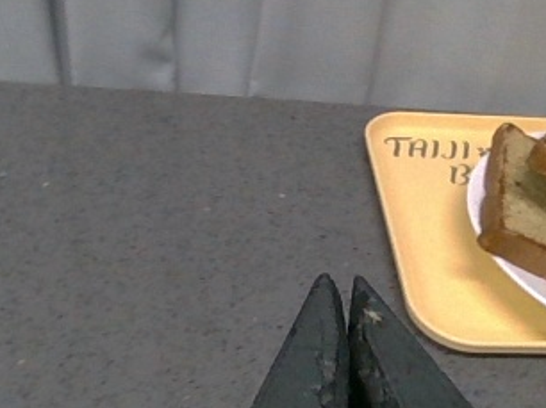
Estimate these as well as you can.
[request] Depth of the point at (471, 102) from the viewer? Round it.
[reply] About 0.58 m
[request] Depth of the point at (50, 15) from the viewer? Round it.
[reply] About 0.54 m
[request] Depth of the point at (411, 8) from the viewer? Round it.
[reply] About 0.53 m
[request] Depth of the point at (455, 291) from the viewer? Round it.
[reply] About 0.43 m
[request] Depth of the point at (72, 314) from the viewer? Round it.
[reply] About 0.39 m
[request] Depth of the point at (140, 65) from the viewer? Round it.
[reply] About 0.57 m
